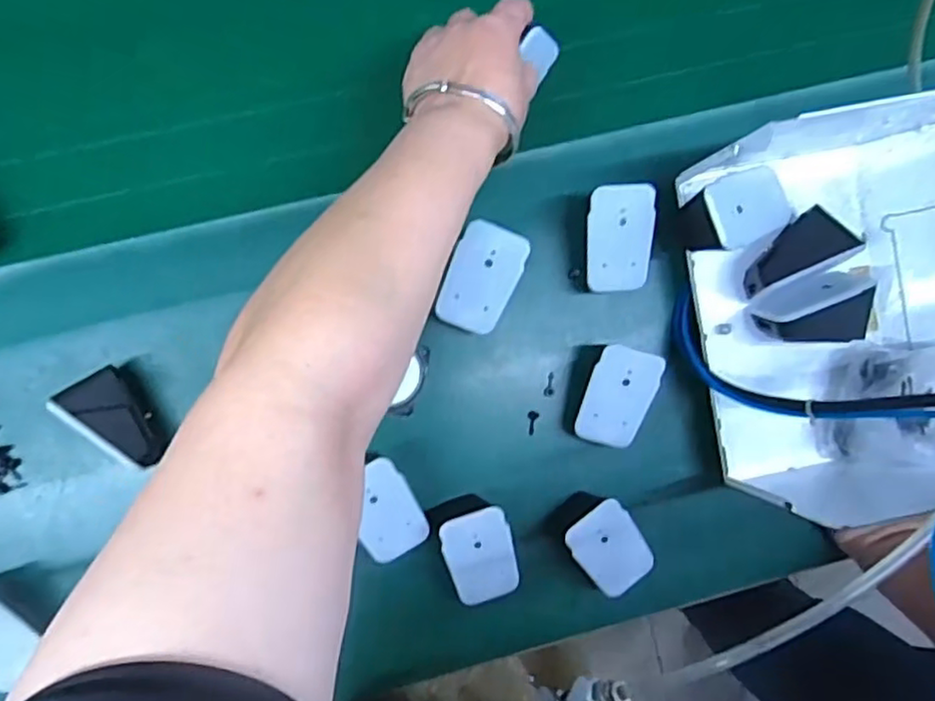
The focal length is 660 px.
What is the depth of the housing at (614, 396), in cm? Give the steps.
Edge pixels: (635, 349), (603, 445)
Actual span ≈ 7.1 cm
Span in pixels = √((635 - 603)² + (445 - 349)²) = 101 px
Distance = focal length · actual span / span in pixels = 660 · 7.1 / 101 = 46.4 cm
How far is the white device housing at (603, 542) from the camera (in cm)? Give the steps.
Edge pixels: (584, 515), (639, 581)
Actual span ≈ 6.1 cm
Span in pixels = √((639 - 584)² + (581 - 515)²) = 86 px
Distance = focal length · actual span / span in pixels = 660 · 6.1 / 86 = 46.8 cm
